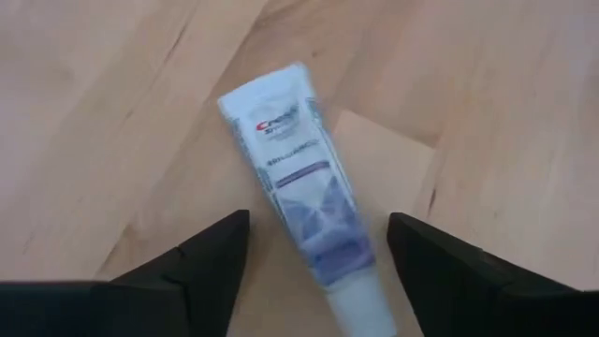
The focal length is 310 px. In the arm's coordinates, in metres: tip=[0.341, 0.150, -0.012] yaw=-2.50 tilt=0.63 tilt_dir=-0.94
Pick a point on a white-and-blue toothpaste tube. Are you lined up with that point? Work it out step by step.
White-and-blue toothpaste tube: at (291, 177)
Spot straight below the gripper: (326, 222)
Offset right in the image ≈ -0.013 m
Offset up in the image ≈ 0.013 m
Image right, in the arm's axes = (cos(yaw), sin(yaw)) = (cos(-2.50), sin(-2.50)) = (-0.801, -0.598)
Image up, in the arm's axes = (-sin(yaw), cos(yaw)) = (0.598, -0.801)
Move = offset right × image right + offset up × image up = -0.013 × (-0.801, -0.598) + 0.013 × (0.598, -0.801) = (0.018, -0.003) m
Target = tip + move = (0.341, 0.150) + (0.018, -0.003) = (0.359, 0.147) m
Distance to move = √(0.018² + (-0.003)²) = 0.018 m
Lined up (within 0.02 m)? 0.018 < 0.02, so yes
